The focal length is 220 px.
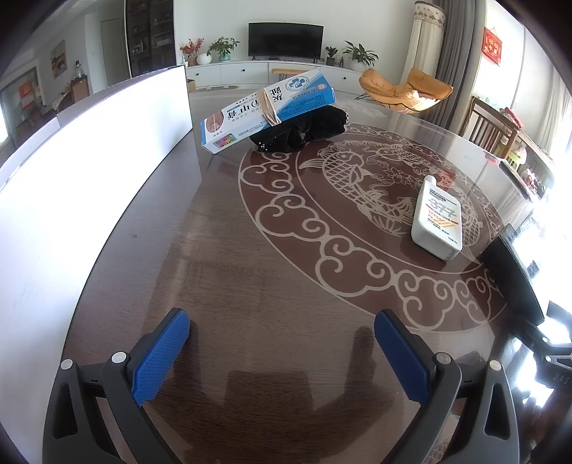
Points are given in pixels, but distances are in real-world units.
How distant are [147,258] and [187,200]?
6.2 centimetres

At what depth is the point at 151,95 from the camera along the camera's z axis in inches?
6.04

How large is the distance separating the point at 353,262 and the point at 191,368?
118 mm

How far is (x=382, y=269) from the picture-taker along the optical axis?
0.138 metres

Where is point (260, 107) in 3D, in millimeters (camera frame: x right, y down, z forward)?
(-19, -135, 179)

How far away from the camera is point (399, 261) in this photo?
0.468ft

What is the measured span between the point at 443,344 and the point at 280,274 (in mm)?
120

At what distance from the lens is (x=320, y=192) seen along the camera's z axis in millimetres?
182

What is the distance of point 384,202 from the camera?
18.0 centimetres

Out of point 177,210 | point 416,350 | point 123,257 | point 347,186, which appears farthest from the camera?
point 347,186

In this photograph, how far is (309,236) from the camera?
0.499 ft

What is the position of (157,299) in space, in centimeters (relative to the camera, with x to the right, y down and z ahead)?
(-7.5, 3.2, 11.8)

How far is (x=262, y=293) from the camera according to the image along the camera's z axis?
0.125 m

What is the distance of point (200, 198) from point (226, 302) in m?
0.096

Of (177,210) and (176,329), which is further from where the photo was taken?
(177,210)

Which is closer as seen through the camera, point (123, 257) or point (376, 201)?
point (123, 257)

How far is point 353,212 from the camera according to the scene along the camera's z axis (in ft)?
0.554

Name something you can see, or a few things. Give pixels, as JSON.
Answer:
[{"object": "white board", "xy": [89, 171]}]
